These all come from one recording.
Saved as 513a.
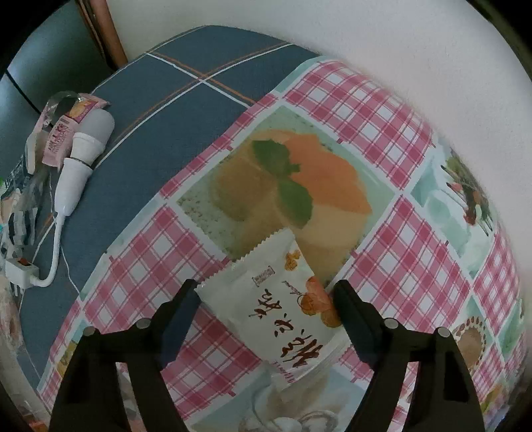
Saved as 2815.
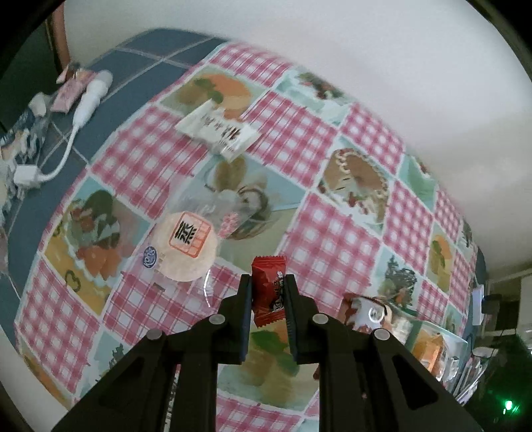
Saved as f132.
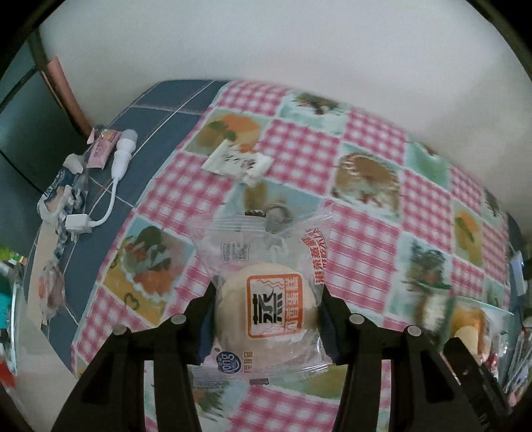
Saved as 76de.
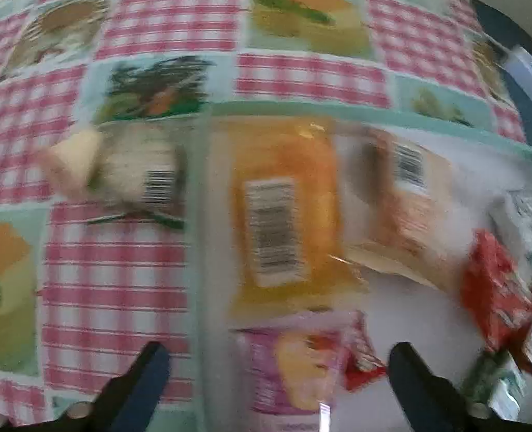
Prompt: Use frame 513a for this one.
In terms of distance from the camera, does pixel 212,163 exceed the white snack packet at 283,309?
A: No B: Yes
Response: B

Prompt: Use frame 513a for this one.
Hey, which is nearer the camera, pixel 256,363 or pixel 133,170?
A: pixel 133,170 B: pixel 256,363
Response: B

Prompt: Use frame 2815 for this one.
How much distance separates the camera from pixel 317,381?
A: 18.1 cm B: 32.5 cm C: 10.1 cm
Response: A

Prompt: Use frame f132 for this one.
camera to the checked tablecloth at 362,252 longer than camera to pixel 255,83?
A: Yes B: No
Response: B

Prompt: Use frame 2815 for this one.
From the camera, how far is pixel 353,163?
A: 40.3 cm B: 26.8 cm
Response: B

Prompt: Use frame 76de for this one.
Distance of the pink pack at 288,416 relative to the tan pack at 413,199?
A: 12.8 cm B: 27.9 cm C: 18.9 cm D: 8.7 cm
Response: A

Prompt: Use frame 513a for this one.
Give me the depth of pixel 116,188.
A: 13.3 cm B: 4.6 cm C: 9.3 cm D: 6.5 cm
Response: A

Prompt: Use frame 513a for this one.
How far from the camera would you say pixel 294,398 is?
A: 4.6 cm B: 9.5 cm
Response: B

